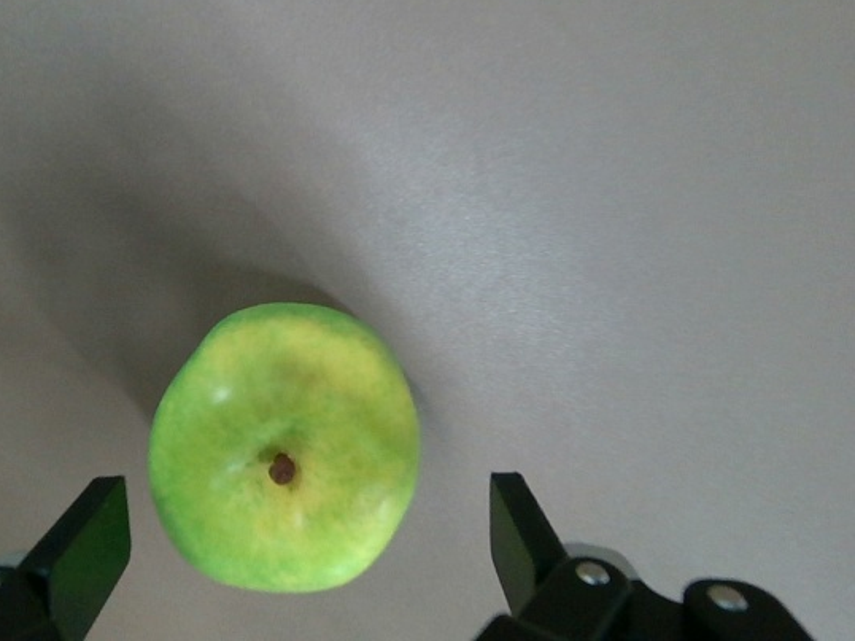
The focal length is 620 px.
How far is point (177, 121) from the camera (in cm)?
20.3
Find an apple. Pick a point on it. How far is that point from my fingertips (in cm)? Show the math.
Where the fingertips would meet: pixel (309, 485), depth ≈ 16.4 cm
Apple: pixel (285, 441), depth ≈ 14.4 cm
Ahead = object depth − fingertip depth = 14.4 − 16.4 = -2.0 cm
Right of the fingertips ≈ -0.4 cm
Down from the fingertips ≈ -1.8 cm
Distance = √(ahead² + right² + down²) = √((-2.0)² + (-0.4)² + (-1.8)²) = 2.7 cm
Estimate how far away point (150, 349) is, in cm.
21.1
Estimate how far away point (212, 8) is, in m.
0.20
